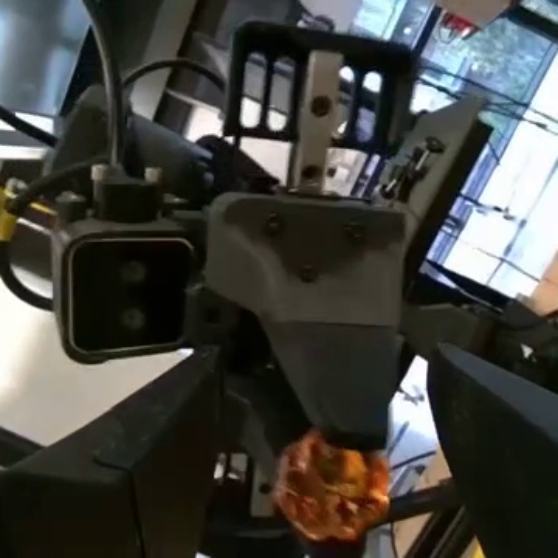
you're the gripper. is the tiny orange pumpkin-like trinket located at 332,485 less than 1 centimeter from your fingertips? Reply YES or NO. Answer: NO.
